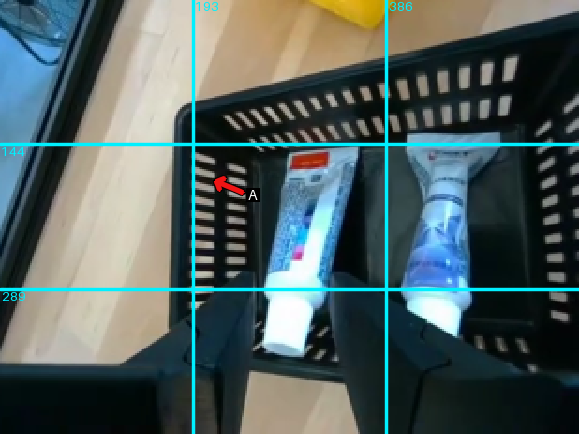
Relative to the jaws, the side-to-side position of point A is 1.2 inches left.
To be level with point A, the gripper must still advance 3.6 inches.
